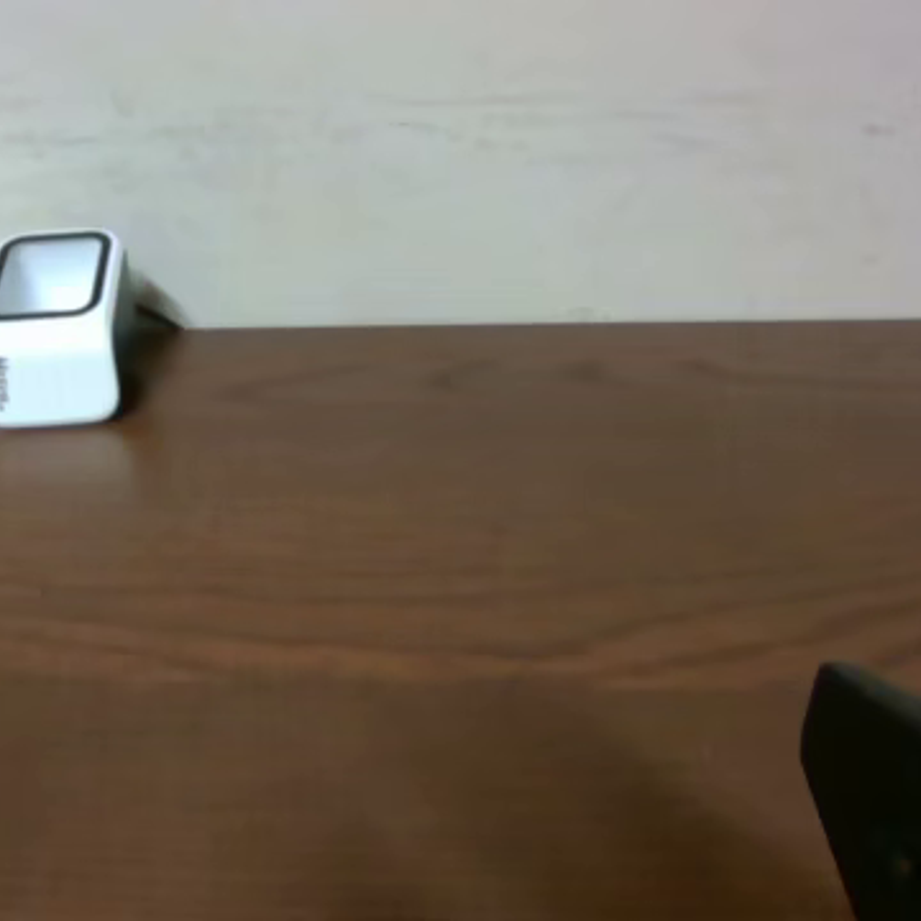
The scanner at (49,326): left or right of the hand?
Left.
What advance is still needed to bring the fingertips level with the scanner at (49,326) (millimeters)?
385 mm.
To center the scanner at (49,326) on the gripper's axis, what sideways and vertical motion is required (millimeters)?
Left by 179 mm / down by 56 mm.
